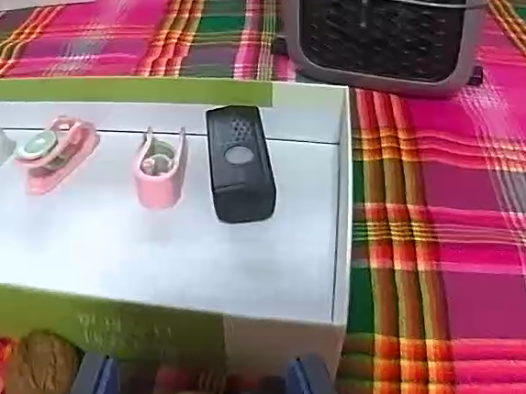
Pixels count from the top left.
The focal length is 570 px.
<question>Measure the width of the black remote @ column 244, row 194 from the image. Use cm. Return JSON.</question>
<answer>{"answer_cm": 2.6}</answer>
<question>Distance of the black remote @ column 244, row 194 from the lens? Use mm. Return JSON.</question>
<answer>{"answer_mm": 236}</answer>
